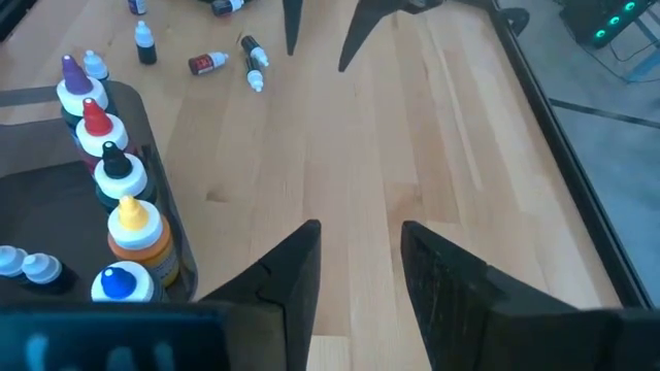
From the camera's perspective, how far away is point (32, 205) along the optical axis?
0.902 ft

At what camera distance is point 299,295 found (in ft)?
0.228

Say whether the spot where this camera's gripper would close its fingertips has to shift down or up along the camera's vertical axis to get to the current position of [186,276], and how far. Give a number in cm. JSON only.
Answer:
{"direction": "down", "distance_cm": 5.1}

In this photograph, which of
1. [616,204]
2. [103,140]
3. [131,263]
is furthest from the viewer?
[616,204]

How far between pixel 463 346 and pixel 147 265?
0.195 meters

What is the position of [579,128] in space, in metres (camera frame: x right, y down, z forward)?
(1.705, -0.386, 2.258)

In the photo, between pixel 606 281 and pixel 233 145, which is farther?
pixel 606 281

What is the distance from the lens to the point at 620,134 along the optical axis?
2347 millimetres

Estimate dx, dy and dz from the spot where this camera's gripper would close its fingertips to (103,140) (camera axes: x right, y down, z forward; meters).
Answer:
(-0.157, -0.047, 0.106)

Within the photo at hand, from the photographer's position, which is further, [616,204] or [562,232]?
[616,204]

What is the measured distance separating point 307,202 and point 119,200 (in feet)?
0.585

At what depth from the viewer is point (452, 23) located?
65.5cm

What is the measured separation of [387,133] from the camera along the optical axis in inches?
17.30

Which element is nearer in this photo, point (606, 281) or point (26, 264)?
point (26, 264)

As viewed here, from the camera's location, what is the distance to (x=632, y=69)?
9.125 ft

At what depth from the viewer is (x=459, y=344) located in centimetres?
6.9

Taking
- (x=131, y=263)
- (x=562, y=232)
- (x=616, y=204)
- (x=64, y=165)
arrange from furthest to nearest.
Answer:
(x=616, y=204)
(x=562, y=232)
(x=64, y=165)
(x=131, y=263)

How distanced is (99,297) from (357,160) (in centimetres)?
28.8

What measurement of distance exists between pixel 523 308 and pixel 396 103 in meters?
0.446

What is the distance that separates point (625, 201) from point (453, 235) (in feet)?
7.394

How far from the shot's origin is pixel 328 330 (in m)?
0.288

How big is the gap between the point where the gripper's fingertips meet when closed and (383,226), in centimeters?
25.8

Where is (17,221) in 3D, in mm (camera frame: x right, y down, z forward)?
(-250, 29, 266)

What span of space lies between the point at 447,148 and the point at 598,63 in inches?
132.57

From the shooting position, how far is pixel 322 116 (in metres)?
0.422

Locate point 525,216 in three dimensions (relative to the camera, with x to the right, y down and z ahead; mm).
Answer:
(253, 41, 429)

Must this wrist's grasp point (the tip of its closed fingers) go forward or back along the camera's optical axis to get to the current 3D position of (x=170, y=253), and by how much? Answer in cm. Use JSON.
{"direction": "forward", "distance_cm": 10.9}
